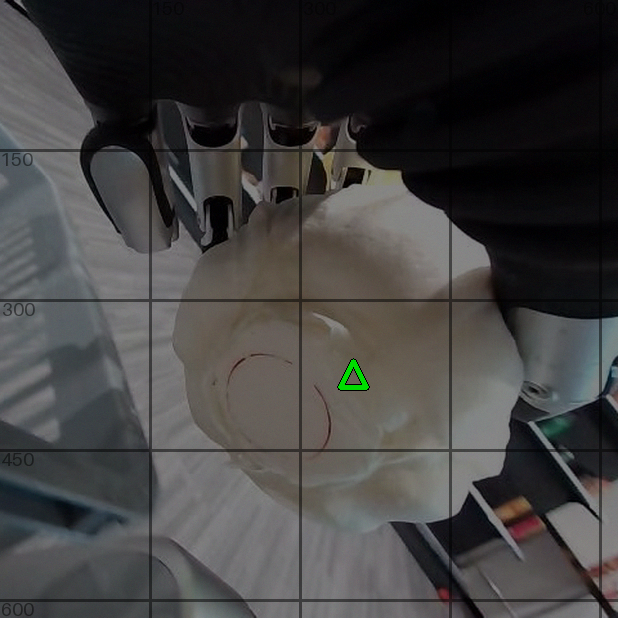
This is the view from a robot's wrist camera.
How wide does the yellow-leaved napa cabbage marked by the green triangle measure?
8.3 cm.
